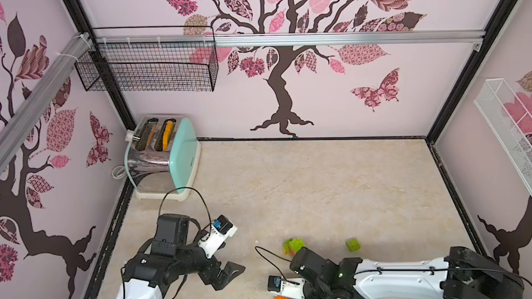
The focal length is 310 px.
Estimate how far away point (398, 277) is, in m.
0.533
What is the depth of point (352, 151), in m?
1.207
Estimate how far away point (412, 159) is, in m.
1.185
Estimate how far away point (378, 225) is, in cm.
101.1
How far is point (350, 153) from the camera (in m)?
1.195
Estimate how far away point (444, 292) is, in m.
0.452
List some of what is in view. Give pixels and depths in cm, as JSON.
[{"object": "long green lego brick", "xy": [292, 246], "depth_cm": 82.0}, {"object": "mint green toaster", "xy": [163, 154], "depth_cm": 95.1}]
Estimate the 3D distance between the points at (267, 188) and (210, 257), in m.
0.442
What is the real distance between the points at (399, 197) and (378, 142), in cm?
26.0
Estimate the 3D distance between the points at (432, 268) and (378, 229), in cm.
52.2
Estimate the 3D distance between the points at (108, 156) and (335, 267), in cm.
83.6
